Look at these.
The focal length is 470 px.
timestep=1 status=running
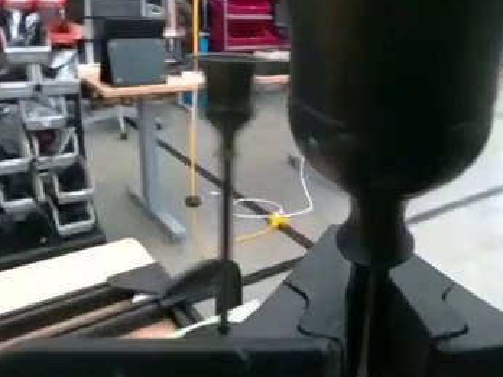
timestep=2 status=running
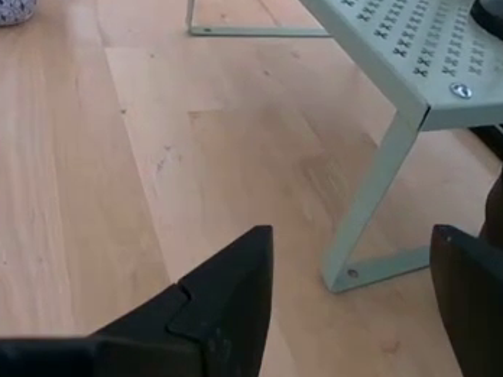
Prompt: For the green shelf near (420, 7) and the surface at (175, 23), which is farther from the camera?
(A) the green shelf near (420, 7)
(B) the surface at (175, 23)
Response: B

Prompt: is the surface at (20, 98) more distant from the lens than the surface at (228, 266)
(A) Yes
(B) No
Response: A

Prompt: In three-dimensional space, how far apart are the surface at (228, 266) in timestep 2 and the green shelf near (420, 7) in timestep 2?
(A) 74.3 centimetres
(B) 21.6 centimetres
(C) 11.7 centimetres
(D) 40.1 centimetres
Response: B

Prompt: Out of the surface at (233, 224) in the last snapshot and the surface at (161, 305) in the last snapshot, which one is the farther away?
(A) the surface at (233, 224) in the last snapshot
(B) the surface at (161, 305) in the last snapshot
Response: A

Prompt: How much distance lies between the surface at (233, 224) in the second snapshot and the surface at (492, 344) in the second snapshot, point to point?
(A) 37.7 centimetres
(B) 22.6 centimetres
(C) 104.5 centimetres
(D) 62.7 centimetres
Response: B

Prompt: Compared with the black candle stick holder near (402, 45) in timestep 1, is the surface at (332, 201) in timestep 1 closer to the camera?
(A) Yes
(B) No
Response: B

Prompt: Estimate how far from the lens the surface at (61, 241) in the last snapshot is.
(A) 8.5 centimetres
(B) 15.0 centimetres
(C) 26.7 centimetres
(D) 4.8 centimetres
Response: C

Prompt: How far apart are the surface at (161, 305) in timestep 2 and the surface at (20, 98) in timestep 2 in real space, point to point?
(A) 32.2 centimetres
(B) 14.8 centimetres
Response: A

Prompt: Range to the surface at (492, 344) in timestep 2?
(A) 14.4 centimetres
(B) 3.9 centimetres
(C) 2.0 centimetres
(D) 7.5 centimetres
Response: D

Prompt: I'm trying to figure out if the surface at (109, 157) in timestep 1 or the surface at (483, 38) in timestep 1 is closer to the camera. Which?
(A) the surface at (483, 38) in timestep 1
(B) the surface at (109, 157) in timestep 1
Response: A

